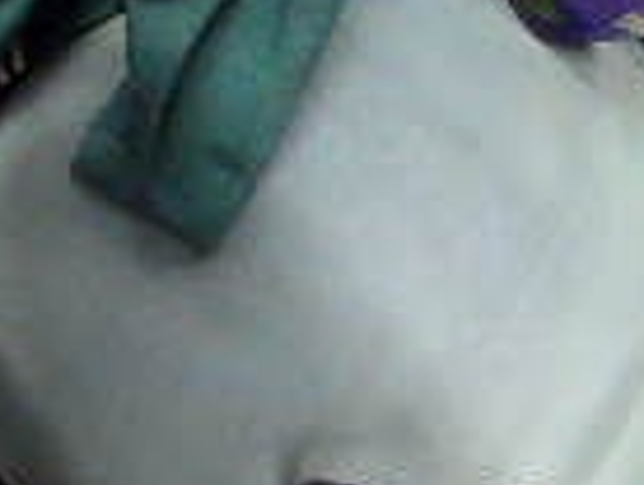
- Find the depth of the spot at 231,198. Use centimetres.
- around 9.0 centimetres
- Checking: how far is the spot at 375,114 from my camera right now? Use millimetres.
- around 108 millimetres
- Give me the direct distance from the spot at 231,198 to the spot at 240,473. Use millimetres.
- around 80 millimetres
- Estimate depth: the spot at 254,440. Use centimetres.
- around 9.1 centimetres
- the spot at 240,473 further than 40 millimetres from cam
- yes
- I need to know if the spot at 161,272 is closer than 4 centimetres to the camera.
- no
